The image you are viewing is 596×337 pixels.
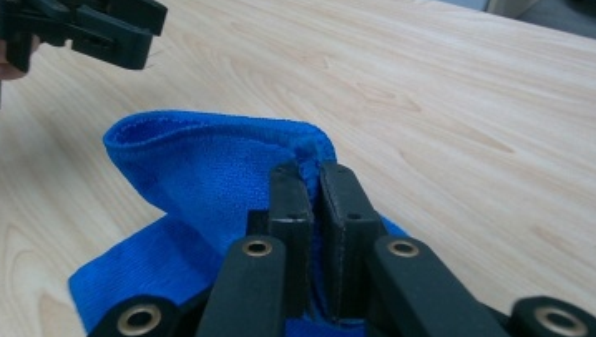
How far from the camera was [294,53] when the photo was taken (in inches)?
14.43

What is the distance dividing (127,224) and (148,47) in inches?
4.52

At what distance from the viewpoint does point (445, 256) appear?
20.5 centimetres

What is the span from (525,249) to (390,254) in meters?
0.176

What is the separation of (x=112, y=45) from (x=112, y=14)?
8.3cm

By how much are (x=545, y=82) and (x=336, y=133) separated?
0.596ft

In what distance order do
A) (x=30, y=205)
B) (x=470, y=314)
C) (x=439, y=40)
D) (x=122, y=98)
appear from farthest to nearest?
(x=439, y=40) > (x=122, y=98) > (x=30, y=205) > (x=470, y=314)

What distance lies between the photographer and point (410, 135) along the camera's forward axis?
10.80 inches

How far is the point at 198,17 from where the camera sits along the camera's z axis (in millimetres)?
445

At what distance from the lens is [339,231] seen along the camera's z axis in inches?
3.04

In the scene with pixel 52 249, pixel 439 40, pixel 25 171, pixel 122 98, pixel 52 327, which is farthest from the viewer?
pixel 439 40

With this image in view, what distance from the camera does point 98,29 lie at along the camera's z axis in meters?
0.190

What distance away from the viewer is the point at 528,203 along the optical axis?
0.744 feet

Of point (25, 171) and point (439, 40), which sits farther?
point (439, 40)

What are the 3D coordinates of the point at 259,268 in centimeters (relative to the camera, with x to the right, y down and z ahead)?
(-0.7, 1.8, 6.5)

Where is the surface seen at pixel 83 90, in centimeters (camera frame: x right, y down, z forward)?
(-21.6, -7.9, 35.0)

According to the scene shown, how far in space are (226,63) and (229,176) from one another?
0.259 metres

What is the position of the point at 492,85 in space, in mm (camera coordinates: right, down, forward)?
(162, -69, 310)

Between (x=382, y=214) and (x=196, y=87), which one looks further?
(x=196, y=87)

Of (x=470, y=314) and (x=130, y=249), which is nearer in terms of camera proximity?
(x=470, y=314)

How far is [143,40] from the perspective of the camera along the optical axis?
0.199 meters

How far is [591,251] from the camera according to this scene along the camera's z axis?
0.203 meters

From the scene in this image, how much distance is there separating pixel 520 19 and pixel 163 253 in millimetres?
1812
